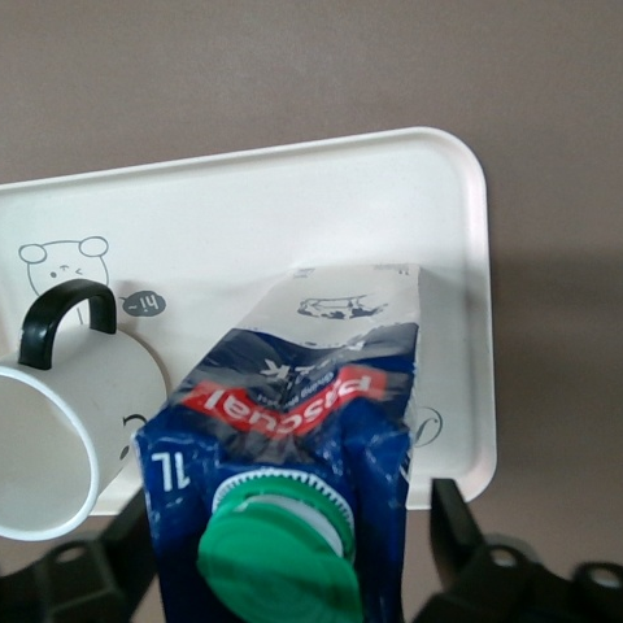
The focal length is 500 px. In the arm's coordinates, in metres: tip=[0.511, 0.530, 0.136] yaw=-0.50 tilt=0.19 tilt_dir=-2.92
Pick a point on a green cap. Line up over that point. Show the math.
Green cap: at (277, 541)
Where the gripper would land: (352, 358)
Offset right in the picture ~ 0.008 m (measured in the arm's xy plane; from this camera angle, the point appears left of the landing spot)
Offset up in the picture ~ 0.032 m (measured in the arm's xy plane; from this camera angle, the point appears below the landing spot)
Picture right, in the arm's axes = (cos(yaw), sin(yaw)) = (cos(-0.50), sin(-0.50)) = (0.878, -0.479)
Picture up, in the arm's axes = (-sin(yaw), cos(yaw)) = (0.479, 0.878)
Move = offset right * picture right + offset up * picture up = 0.008 * (0.878, -0.479) + 0.032 * (0.479, 0.878) = (0.022, 0.024) m
Target = tip + move = (0.511, 0.530) + (0.022, 0.024) = (0.533, 0.554) m
Length of the move = sqrt(0.022**2 + 0.024**2) = 0.033 m
Lined up before the move (within 0.02 m)? 0.033 >= 0.02, so no
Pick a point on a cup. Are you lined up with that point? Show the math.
Cup: at (26, 435)
Where the gripper would land: (352, 358)
Offset right in the picture ~ -0.187 m
Offset up in the picture ~ -0.041 m
Picture right, in the arm's axes = (cos(yaw), sin(yaw)) = (cos(-0.50), sin(-0.50)) = (0.878, -0.479)
Picture up, in the arm's axes = (-sin(yaw), cos(yaw)) = (0.479, 0.878)
Move = offset right * picture right + offset up * picture up = -0.187 * (0.878, -0.479) + (-0.041) * (0.479, 0.878) = (-0.184, 0.054) m
Target = tip + move = (0.511, 0.530) + (-0.184, 0.054) = (0.327, 0.584) m
Length of the move = sqrt((-0.184)**2 + 0.054**2) = 0.192 m
Lined up (within 0.02 m)? 0.192 >= 0.02, so no
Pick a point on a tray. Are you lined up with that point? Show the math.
Tray: at (194, 236)
Where the gripper would land: (352, 358)
Offset right in the picture ~ -0.090 m
Offset up in the picture ~ 0.071 m
Picture right, in the arm's axes = (cos(yaw), sin(yaw)) = (cos(-0.50), sin(-0.50)) = (0.878, -0.479)
Picture up, in the arm's axes = (-sin(yaw), cos(yaw)) = (0.479, 0.878)
Move = offset right * picture right + offset up * picture up = -0.090 * (0.878, -0.479) + 0.071 * (0.479, 0.878) = (-0.045, 0.105) m
Target = tip + move = (0.511, 0.530) + (-0.045, 0.105) = (0.466, 0.635) m
Length of the move = sqrt((-0.045)**2 + 0.105**2) = 0.114 m
Lined up (within 0.02 m)? 0.114 >= 0.02, so no
